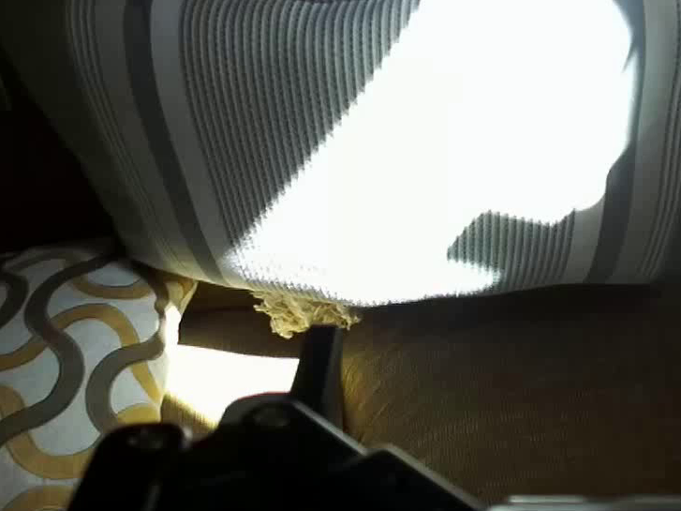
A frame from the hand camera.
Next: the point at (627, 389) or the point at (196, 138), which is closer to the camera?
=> the point at (196, 138)
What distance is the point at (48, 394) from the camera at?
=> 25.9 in
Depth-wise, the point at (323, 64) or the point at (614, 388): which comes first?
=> the point at (323, 64)
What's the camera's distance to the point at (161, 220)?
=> 25.9 in
